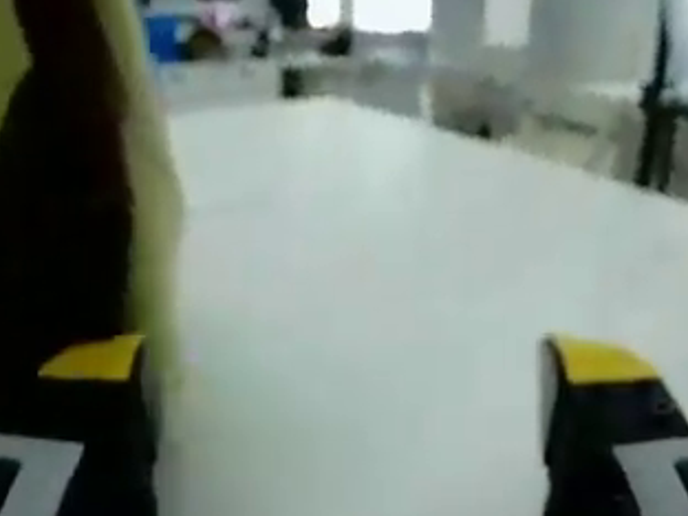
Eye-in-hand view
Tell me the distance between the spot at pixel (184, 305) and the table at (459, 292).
225 millimetres
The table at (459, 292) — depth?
392 millimetres
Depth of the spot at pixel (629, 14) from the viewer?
3577 millimetres
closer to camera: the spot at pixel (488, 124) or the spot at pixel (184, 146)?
the spot at pixel (184, 146)
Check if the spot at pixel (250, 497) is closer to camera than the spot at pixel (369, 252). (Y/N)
Y
